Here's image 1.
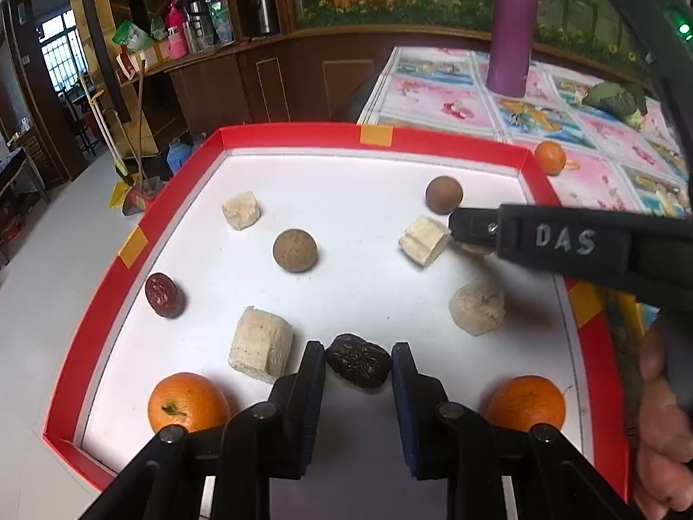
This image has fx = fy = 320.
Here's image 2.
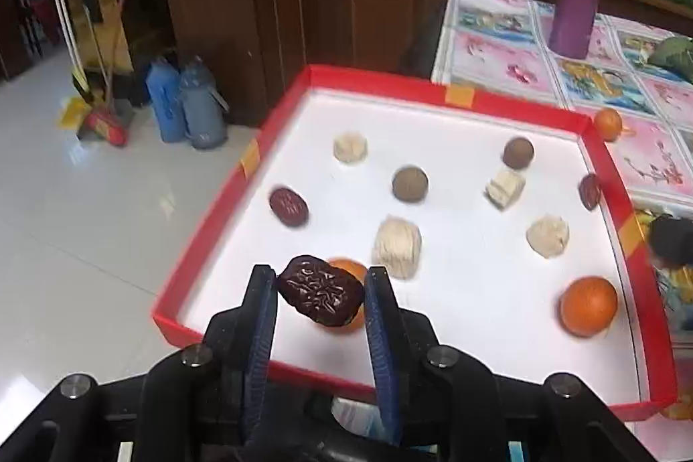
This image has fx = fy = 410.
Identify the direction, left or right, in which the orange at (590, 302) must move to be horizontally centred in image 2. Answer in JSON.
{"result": "left"}
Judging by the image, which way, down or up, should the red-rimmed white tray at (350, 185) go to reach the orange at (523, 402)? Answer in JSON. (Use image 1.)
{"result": "down"}
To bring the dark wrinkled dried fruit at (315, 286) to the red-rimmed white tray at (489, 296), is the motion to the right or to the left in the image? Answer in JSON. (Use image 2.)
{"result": "right"}
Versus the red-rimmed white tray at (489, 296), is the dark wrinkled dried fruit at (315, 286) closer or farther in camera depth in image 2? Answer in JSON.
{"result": "closer"}
